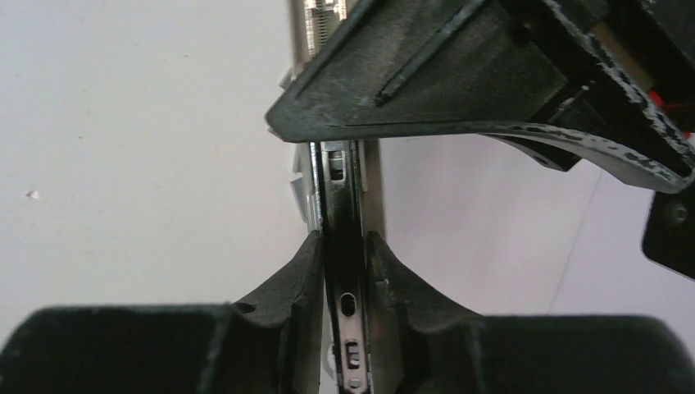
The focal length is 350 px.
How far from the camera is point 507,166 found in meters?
0.404

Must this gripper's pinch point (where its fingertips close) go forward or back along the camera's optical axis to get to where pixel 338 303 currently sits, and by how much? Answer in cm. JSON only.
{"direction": "back", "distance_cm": 2.3}

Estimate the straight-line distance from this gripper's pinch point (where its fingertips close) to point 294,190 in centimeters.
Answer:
13.8

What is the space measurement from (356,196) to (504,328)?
97 mm

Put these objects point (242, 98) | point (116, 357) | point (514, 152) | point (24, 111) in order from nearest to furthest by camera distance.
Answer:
point (116, 357)
point (24, 111)
point (242, 98)
point (514, 152)

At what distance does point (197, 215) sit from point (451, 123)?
0.202 meters

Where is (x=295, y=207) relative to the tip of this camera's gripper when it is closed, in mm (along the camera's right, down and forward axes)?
(-42, -9, 133)

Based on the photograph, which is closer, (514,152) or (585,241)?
(514,152)

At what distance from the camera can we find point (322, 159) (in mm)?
126

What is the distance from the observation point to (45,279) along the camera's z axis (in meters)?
0.212

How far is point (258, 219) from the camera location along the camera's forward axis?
0.270 meters

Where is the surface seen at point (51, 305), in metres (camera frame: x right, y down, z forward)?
(-0.186, 0.067, 0.217)

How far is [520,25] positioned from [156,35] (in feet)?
0.665

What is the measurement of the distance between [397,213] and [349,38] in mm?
252

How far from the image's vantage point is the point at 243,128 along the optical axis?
24.6 centimetres

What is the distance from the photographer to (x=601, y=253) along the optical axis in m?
0.508

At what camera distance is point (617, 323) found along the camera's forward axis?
0.109ft

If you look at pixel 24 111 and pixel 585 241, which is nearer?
pixel 24 111

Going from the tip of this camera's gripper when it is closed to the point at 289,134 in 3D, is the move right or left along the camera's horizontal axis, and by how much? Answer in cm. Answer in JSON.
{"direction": "left", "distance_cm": 1.7}

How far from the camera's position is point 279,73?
248 millimetres

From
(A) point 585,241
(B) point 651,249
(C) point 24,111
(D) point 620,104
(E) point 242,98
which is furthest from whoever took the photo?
(A) point 585,241

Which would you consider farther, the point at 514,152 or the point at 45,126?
the point at 514,152

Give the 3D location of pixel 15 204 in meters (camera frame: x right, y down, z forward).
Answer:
(-0.188, 0.004, 0.195)

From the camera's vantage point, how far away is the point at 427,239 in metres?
0.370

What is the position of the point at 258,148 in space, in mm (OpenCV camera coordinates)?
(-67, -35, 255)

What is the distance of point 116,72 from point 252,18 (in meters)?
0.088

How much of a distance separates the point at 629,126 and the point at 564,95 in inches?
0.71
